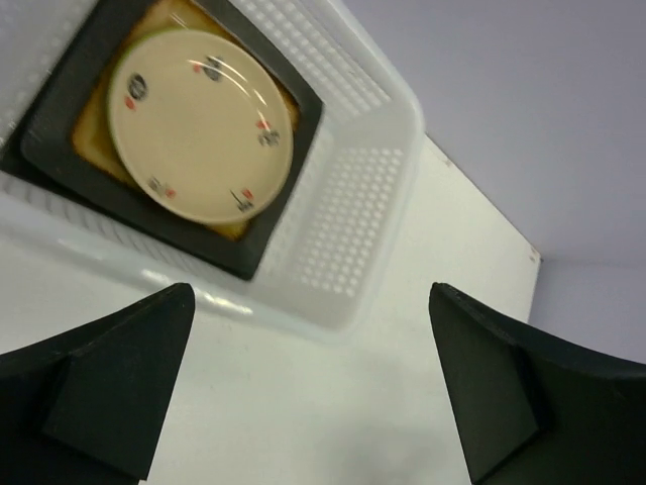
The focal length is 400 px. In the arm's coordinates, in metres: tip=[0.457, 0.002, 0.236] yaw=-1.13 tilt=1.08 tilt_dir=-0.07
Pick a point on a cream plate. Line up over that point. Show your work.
Cream plate: at (200, 123)
Spot straight below the gripper: (174, 272)
Gap right in the image ≈ 0.039 m
Gap up in the image ≈ 0.112 m
Image right, in the arm's axes = (cos(yaw), sin(yaw)) = (cos(-1.13), sin(-1.13)) = (0.427, -0.904)
Image up, in the arm's axes = (-sin(yaw), cos(yaw)) = (0.904, 0.427)
Move = gap right × image right + gap up × image up = 0.039 × (0.427, -0.904) + 0.112 × (0.904, 0.427) = (0.118, 0.013) m
Goal = tip + move = (0.457, 0.002) + (0.118, 0.013) = (0.575, 0.015) m
Length of the move = √(0.118² + 0.013²) = 0.119 m
Lined up to begin with (within 0.02 m)? 0.119 ≥ 0.02, so no
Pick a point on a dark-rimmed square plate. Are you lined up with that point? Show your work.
Dark-rimmed square plate: at (299, 132)
Spot straight below the gripper: (174, 272)
Gap right in the image ≈ 0.143 m
Gap up in the image ≈ 0.125 m
Image right, in the arm's axes = (cos(yaw), sin(yaw)) = (cos(-1.13), sin(-1.13)) = (0.427, -0.904)
Image up, in the arm's axes = (-sin(yaw), cos(yaw)) = (0.904, 0.427)
Move = gap right × image right + gap up × image up = 0.143 × (0.427, -0.904) + 0.125 × (0.904, 0.427) = (0.174, -0.076) m
Goal = tip + move = (0.457, 0.002) + (0.174, -0.076) = (0.631, -0.074) m
Length of the move = √(0.174² + (-0.076)²) = 0.190 m
Lined up (within 0.02 m)? 0.190 ≥ 0.02, so no
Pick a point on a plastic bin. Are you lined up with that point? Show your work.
Plastic bin: at (353, 223)
Spot straight below the gripper: (174, 272)
Gap right in the image ≈ 0.196 m
Gap up in the image ≈ 0.038 m
Image right, in the arm's axes = (cos(yaw), sin(yaw)) = (cos(-1.13), sin(-1.13)) = (0.427, -0.904)
Image up, in the arm's axes = (-sin(yaw), cos(yaw)) = (0.904, 0.427)
Move = gap right × image right + gap up × image up = 0.196 × (0.427, -0.904) + 0.038 × (0.904, 0.427) = (0.118, -0.161) m
Goal = tip + move = (0.457, 0.002) + (0.118, -0.161) = (0.575, -0.159) m
Length of the move = √(0.118² + (-0.161)²) = 0.200 m
Lined up (within 0.02 m)? 0.200 ≥ 0.02, so no
